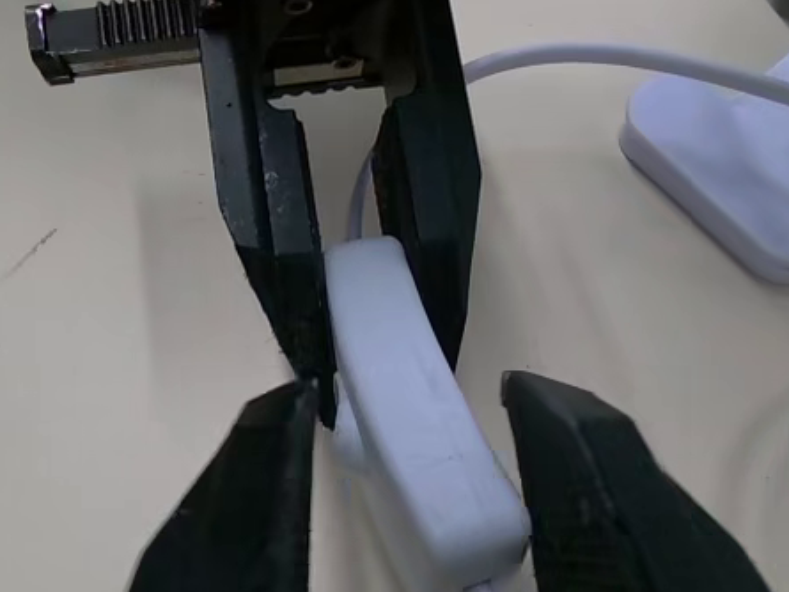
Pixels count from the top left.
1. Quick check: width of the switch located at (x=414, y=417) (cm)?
1.9 centimeters or so.
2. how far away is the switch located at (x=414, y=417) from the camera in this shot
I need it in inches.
About 3.7 inches.
